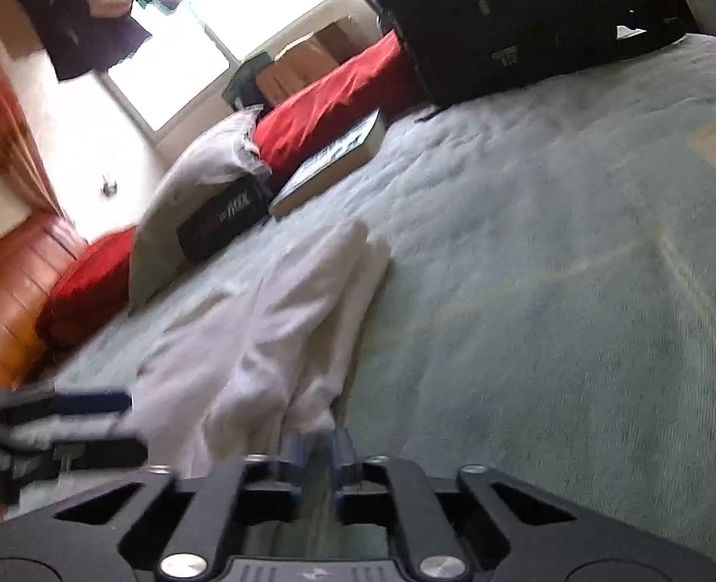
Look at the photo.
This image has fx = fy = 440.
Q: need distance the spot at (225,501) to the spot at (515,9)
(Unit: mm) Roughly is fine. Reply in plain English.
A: Looks like 606 mm.
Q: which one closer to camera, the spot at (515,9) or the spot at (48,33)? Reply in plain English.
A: the spot at (515,9)
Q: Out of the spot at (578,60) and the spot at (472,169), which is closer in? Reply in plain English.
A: The spot at (472,169) is nearer.
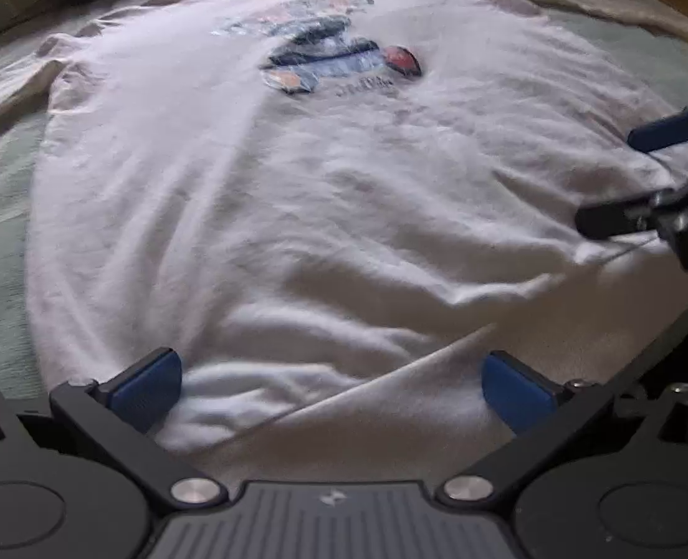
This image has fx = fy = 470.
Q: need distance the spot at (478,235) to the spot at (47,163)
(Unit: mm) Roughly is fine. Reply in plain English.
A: Looks like 223 mm.
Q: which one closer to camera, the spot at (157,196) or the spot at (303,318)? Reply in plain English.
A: the spot at (303,318)
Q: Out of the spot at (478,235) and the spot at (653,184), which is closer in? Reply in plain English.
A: The spot at (478,235) is nearer.
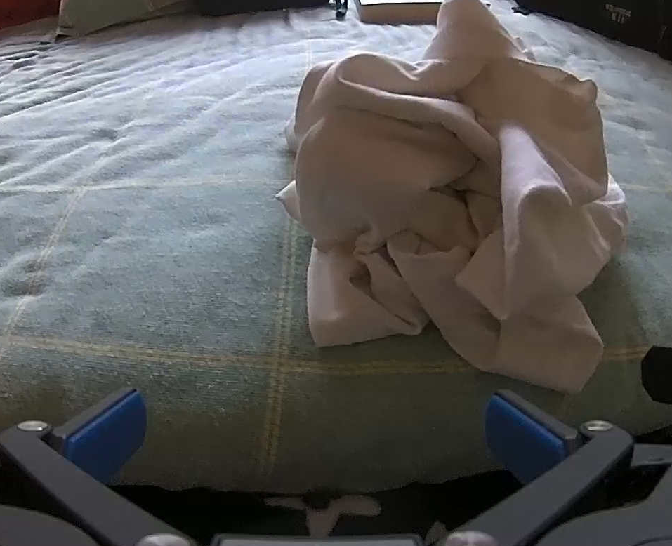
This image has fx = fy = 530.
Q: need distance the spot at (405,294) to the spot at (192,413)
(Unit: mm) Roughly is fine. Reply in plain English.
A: Looks like 123 mm.
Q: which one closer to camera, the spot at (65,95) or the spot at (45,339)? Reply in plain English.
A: the spot at (45,339)
